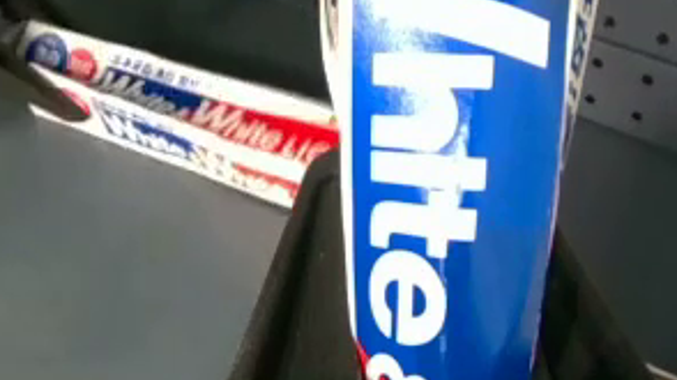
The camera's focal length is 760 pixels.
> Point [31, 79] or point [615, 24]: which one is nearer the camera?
I'd say point [615, 24].
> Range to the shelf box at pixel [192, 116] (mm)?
342 mm from the camera.
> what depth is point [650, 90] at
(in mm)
Close to 334 mm.
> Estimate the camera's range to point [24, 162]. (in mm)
The camera is 386 mm from point [24, 162].
